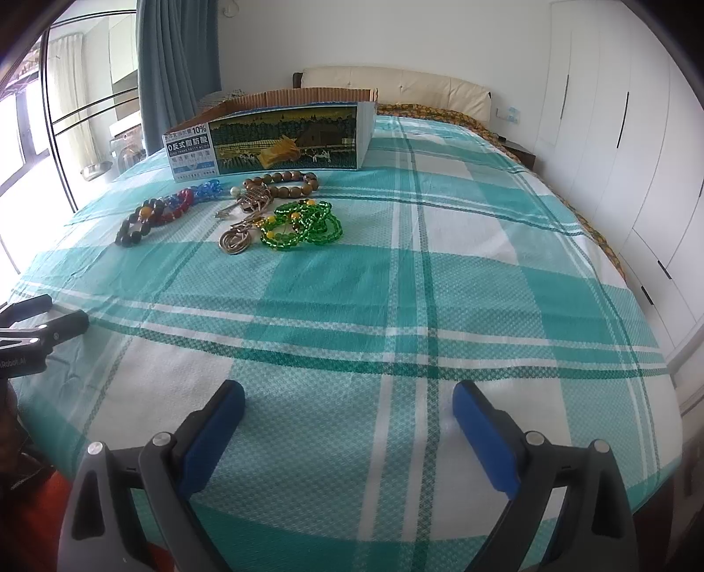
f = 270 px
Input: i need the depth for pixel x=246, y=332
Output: Around 13.8 cm
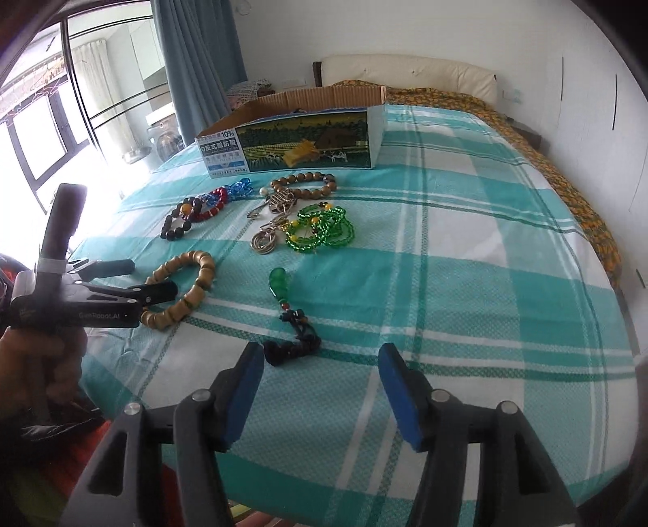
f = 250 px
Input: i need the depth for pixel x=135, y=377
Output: Around 15.0 cm
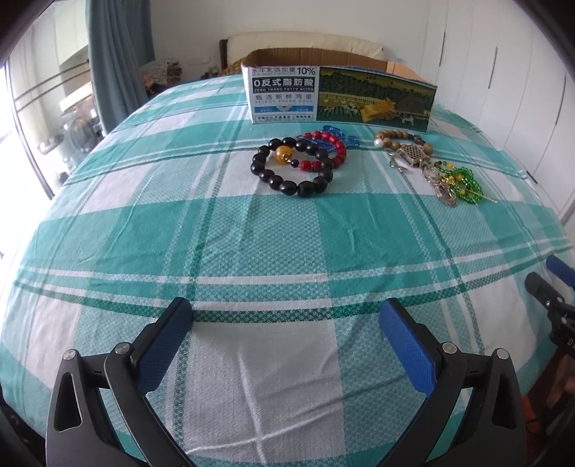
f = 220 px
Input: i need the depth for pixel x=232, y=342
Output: Around 10.0 cm
